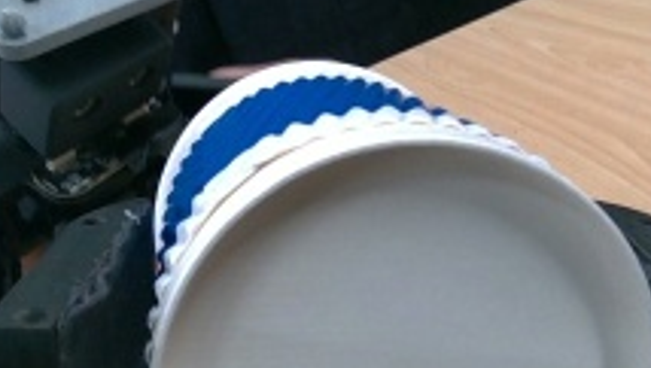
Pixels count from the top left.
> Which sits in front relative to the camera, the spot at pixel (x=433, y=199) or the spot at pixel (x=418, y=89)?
The nearer one is the spot at pixel (x=433, y=199).
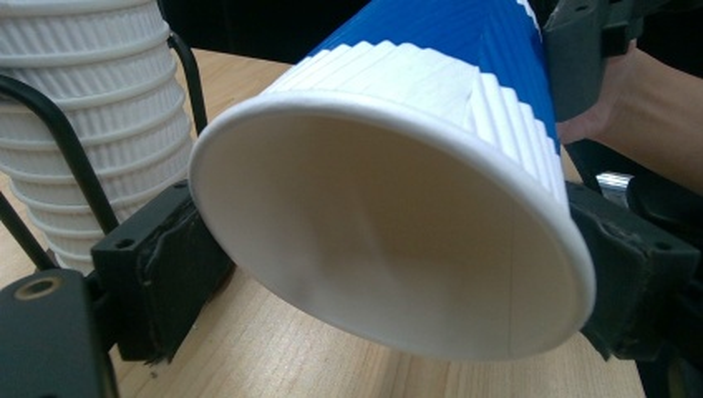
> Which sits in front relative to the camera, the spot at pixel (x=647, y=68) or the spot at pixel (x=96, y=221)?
The nearer one is the spot at pixel (x=96, y=221).
